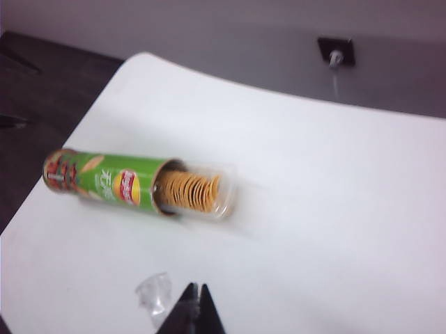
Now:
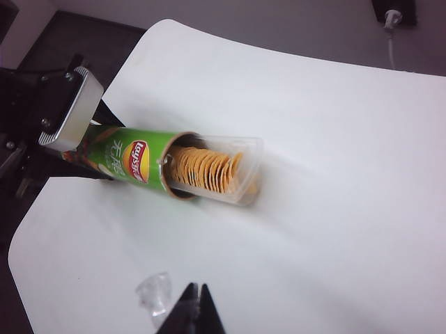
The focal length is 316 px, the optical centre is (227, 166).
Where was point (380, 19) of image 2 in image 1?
[325, 59]
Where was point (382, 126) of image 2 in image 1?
[334, 151]
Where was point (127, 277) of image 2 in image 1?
[115, 290]
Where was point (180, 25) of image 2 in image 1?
[156, 59]
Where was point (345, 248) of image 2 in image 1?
[311, 248]
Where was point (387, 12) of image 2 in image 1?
[331, 53]
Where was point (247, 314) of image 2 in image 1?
[233, 310]
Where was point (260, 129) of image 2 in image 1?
[236, 153]
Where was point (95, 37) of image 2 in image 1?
[50, 59]
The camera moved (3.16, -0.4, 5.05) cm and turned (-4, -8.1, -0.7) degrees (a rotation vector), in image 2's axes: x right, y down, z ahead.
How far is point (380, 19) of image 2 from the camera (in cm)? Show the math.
Same point in image 1: (325, 59)
Lens distortion: small
Without the rotation = (325, 59) rotated by (4, 8.1, 0.7) degrees = (382, 28)
Disparity in y = 28 - 19 = 9 px, too small to triangulate
Depth by eye ≈ 68.9 cm
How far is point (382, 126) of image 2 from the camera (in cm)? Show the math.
Same point in image 1: (334, 151)
Lens distortion: small
Without the rotation = (334, 151) rotated by (4, 8.1, 0.7) degrees = (388, 129)
Disparity in x = 388 - 382 = 6 px, too small to triangulate
Depth by eye ≈ 26.3 cm
